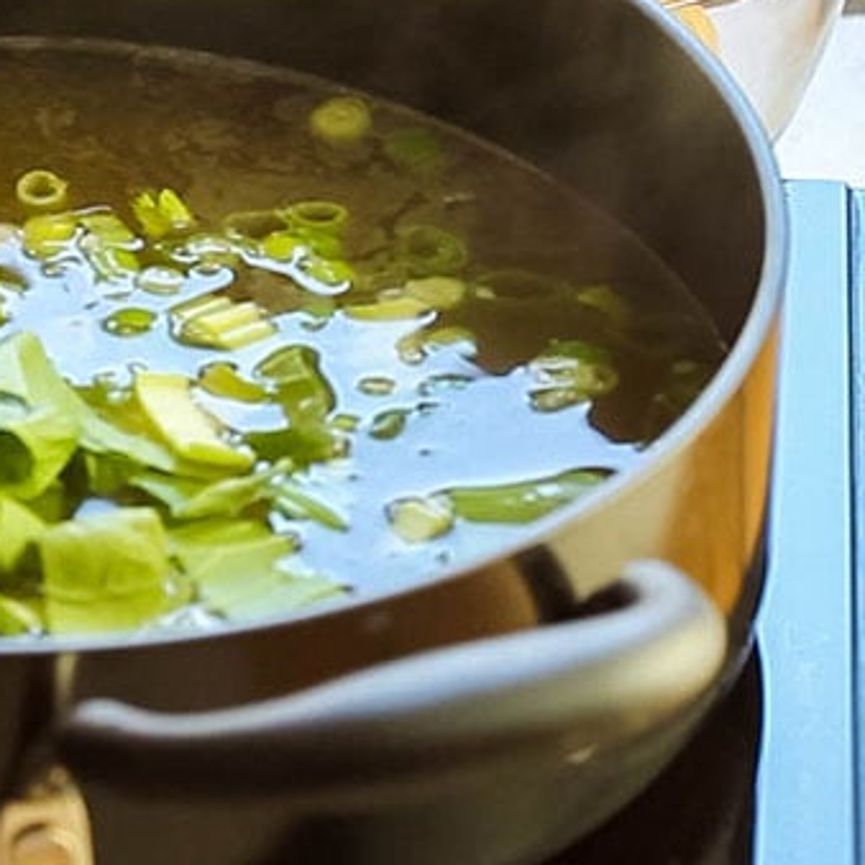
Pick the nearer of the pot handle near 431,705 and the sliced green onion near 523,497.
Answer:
The pot handle is nearer.
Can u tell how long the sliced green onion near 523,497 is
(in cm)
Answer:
2.8cm.
